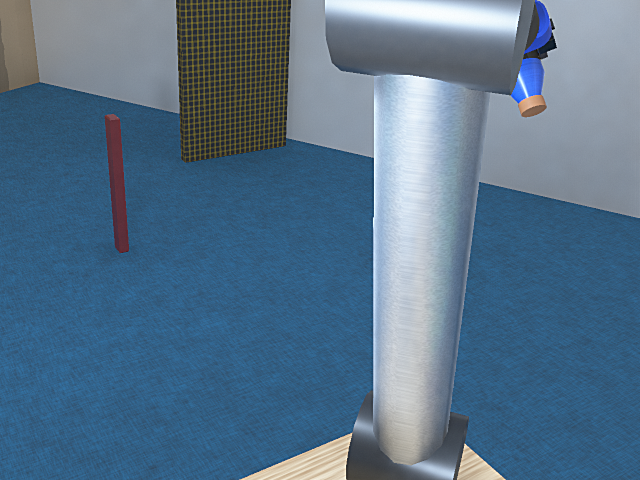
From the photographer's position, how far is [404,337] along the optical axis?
0.486m

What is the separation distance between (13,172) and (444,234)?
295.5 centimetres

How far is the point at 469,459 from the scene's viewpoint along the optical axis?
78.7 cm

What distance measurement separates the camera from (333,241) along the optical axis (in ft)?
8.700

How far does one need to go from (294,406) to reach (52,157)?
1.921 meters

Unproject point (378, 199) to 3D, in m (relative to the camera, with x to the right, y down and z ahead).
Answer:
(0.034, -0.023, 0.428)

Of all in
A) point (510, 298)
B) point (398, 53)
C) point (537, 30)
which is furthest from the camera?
point (510, 298)

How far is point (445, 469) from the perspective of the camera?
0.583 meters

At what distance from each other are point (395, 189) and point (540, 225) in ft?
8.501

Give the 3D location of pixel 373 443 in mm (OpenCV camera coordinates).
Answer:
(43, 164, 600)

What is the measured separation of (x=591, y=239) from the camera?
2.783 m

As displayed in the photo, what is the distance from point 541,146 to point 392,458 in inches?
104.89

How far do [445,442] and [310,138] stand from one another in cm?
303.0

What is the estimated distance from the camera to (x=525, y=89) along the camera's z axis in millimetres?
858

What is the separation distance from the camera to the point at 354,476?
613 millimetres

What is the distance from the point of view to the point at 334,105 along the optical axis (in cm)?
342.0

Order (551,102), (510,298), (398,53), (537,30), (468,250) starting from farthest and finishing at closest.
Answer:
(551,102), (510,298), (537,30), (468,250), (398,53)

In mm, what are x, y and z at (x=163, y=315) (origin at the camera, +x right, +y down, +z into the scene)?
(-457, 220, 2169)

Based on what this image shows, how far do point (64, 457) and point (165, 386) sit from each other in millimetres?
314

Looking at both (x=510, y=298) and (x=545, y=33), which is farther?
(x=510, y=298)

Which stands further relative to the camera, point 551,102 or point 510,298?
point 551,102

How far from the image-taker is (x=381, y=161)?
0.406 metres

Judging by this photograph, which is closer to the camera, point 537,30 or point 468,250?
point 468,250
